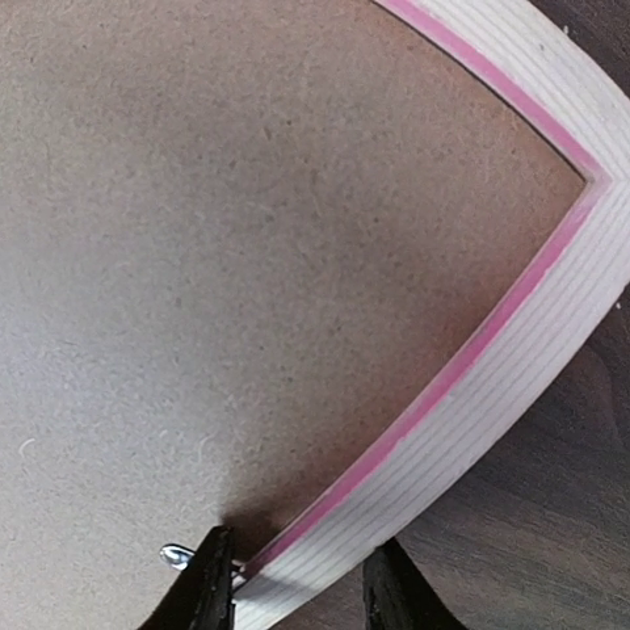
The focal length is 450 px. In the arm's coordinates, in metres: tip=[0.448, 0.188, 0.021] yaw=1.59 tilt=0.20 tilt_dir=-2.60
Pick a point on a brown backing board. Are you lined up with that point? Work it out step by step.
Brown backing board: at (185, 239)
Spot straight below the gripper: (299, 550)
Gap right in the picture ≈ -0.020 m
Gap up in the picture ≈ 0.069 m
Picture right, in the arm's axes = (cos(yaw), sin(yaw)) = (cos(1.59), sin(1.59)) = (-0.019, 1.000)
Picture up, in the arm's axes = (-sin(yaw), cos(yaw)) = (-1.000, -0.019)
Move = gap right × picture right + gap up × picture up = -0.020 × (-0.019, 1.000) + 0.069 × (-1.000, -0.019) = (-0.069, -0.021) m
Target = tip + move = (0.448, 0.188) + (-0.069, -0.021) = (0.379, 0.167) m
Length of the move = √((-0.069)² + (-0.021)²) = 0.072 m
Lined up (within 0.02 m)? 0.072 ≥ 0.02, so no
